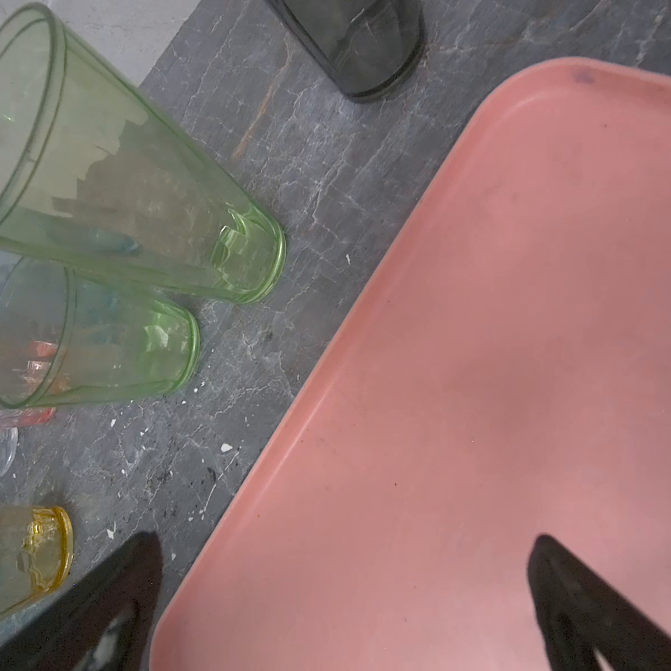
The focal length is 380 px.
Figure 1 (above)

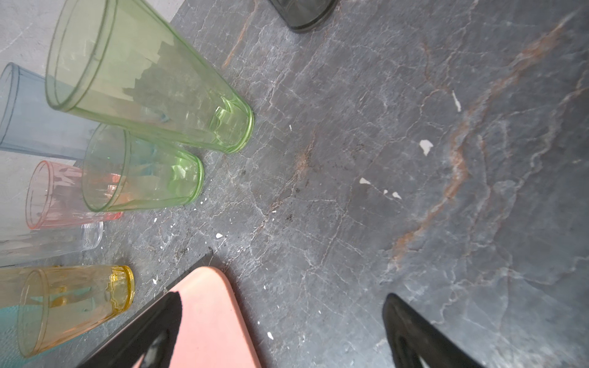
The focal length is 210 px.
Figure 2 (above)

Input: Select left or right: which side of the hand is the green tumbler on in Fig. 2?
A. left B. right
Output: A
